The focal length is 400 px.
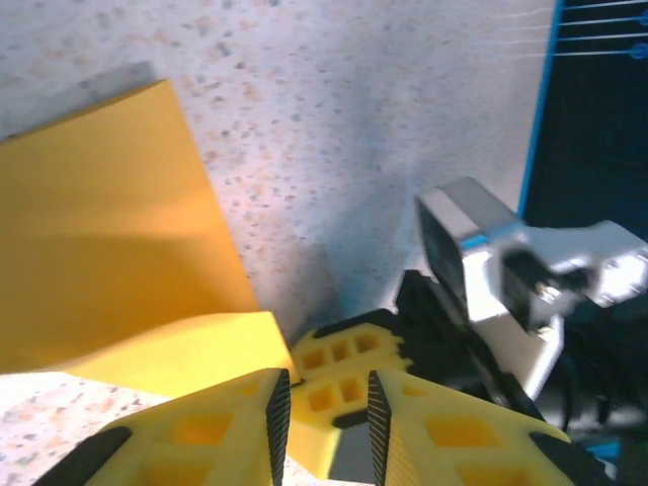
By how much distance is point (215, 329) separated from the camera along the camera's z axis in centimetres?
12.9

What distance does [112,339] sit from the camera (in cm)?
11.2

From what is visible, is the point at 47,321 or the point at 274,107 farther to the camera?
the point at 274,107

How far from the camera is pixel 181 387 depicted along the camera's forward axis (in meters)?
0.131

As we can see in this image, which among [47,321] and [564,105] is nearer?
[47,321]

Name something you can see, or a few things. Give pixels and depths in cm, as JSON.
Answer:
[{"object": "paper", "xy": [100, 233], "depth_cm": 10.3}]

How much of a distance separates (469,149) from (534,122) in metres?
0.250

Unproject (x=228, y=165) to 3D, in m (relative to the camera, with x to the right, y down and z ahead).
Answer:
(-0.032, -0.026, 0.133)

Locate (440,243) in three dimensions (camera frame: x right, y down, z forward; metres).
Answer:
(0.042, 0.000, 0.141)

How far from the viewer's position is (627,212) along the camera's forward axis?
1.735ft

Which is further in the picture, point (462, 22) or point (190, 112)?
point (462, 22)

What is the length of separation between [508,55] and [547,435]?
14.90 inches

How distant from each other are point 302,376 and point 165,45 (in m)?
0.128

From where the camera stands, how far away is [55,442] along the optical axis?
0.350 ft

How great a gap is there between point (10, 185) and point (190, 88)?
53 mm

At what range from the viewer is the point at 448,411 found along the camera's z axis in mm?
69

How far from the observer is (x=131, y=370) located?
11.8 centimetres

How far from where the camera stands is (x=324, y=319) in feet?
0.669
